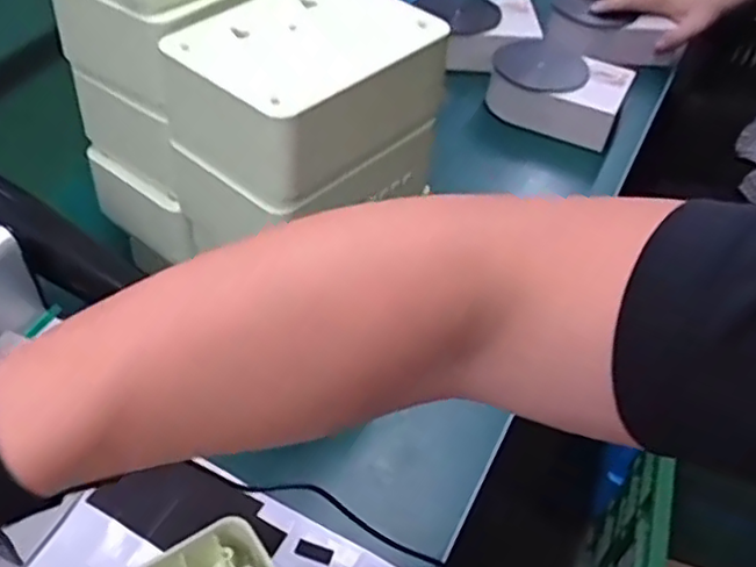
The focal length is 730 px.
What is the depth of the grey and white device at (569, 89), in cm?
75.9
